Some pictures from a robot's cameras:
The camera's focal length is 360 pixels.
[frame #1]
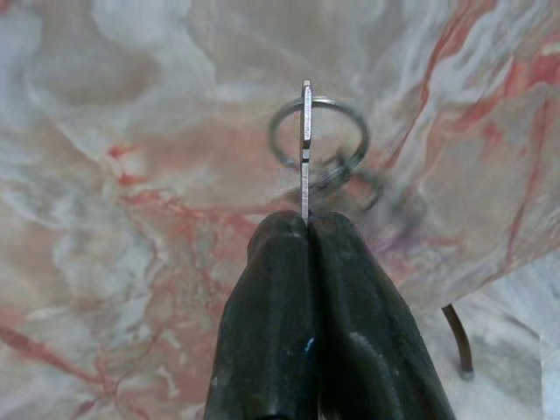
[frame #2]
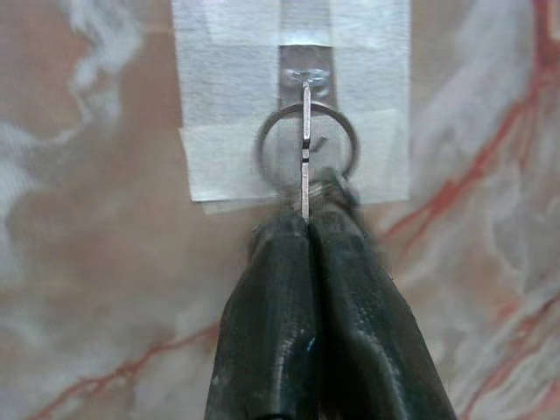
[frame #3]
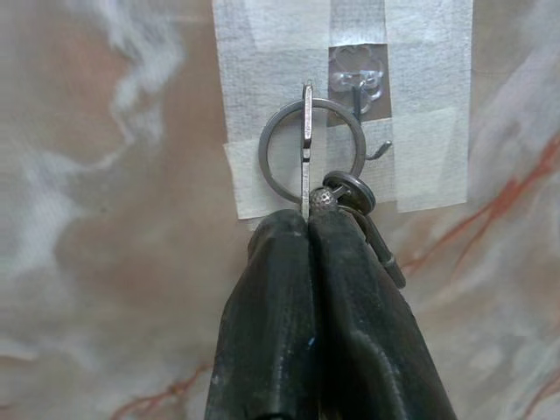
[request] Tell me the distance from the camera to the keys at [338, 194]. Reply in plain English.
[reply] The z-distance from the camera to the keys at [338, 194] is 132 mm.
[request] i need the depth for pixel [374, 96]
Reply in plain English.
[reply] Measured from the camera, pixel [374, 96] is 132 mm away.
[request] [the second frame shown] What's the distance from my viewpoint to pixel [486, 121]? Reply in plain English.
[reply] The z-distance from the camera to pixel [486, 121] is 179 mm.
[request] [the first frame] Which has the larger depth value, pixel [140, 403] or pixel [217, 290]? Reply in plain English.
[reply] Looking at pixel [140, 403] and pixel [217, 290], the one further back is pixel [140, 403].
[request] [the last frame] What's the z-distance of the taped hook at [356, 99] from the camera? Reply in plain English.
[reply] The taped hook at [356, 99] is at a depth of 130 mm.
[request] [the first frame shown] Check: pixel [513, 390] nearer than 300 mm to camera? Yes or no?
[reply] no
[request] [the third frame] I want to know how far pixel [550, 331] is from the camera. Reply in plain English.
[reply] The image puts pixel [550, 331] at a depth of 230 mm.
